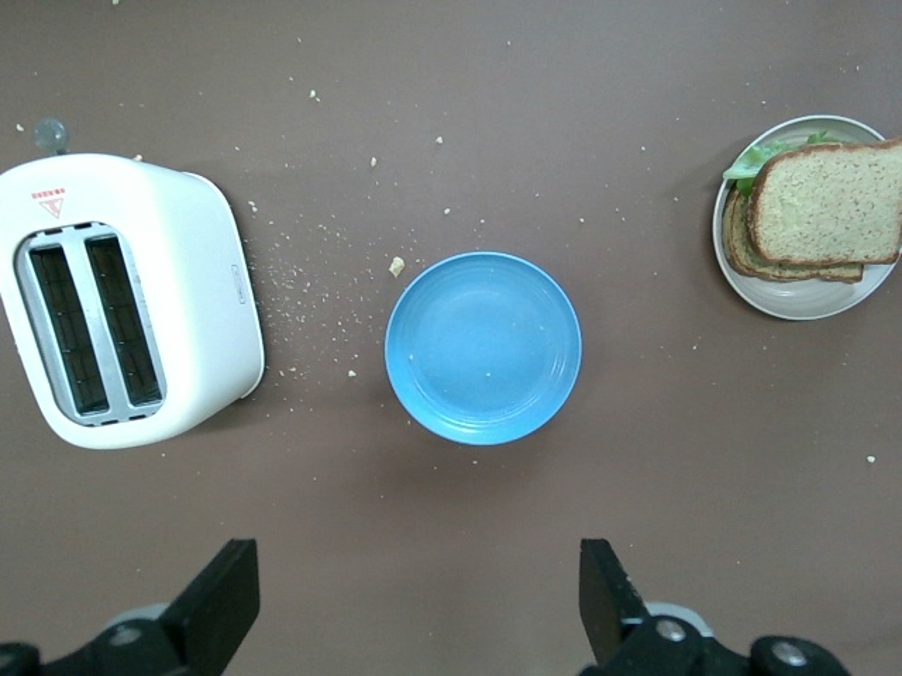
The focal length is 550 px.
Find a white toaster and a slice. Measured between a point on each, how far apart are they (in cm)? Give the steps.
White toaster: pixel (127, 295), depth ≈ 41.3 cm
Slice: pixel (825, 207), depth ≈ 43.5 cm
Difference across the image ≈ 55.2 cm
Depth difference = 43.5 − 41.3 = 2.2 cm
Straight-line distance = √(difference across the image² + depth difference²) = √(55.2² + 2.2²) = 55.2 cm
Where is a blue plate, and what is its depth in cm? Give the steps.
Position in the image: (484, 344)
Opposite edges: (385, 348), (581, 348)
Size in pixels = 581 − 385 = 196 px
Physical size ≈ 19.9 cm
Distance = focal length × physical size ÷ size in pixels = 550 × 19.9 ÷ 196 = 55.8 cm
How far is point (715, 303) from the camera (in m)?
0.569
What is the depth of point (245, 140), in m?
0.537
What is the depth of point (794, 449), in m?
0.596
